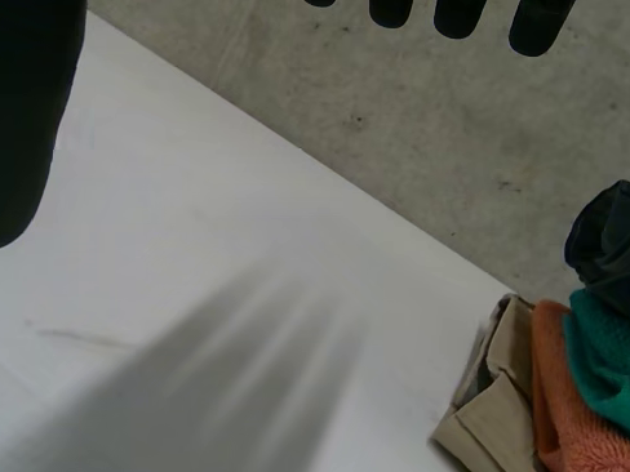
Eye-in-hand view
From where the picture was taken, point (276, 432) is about 24 centimetres away.
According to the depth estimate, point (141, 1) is 71 centimetres from the camera.
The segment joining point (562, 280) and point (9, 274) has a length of 62 centimetres.
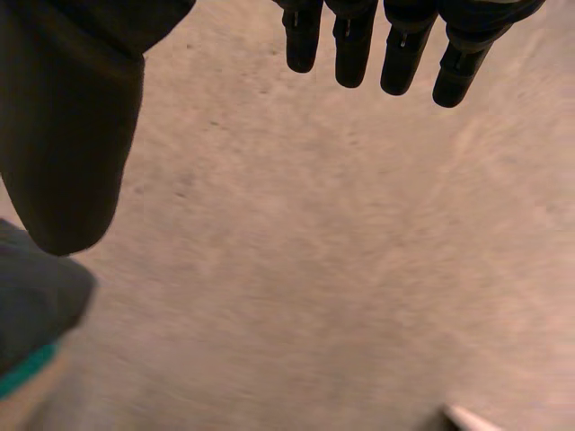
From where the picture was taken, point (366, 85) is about 71 centimetres away.
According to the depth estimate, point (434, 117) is 78 centimetres from the camera.
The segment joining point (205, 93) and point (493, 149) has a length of 69 centimetres.
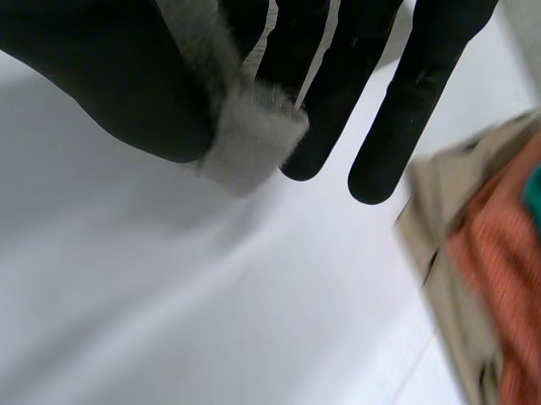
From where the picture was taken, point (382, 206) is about 30 centimetres away.
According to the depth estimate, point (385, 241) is 29 centimetres from the camera.
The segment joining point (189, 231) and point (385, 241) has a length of 16 centimetres.
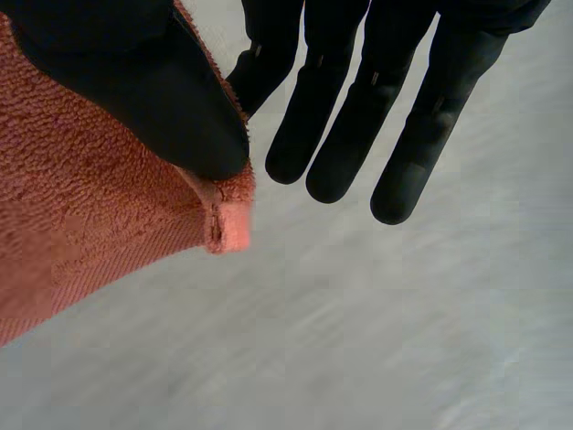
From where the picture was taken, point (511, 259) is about 81 centimetres away.
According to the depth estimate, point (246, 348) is 61 centimetres from the camera.
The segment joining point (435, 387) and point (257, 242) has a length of 53 centimetres.
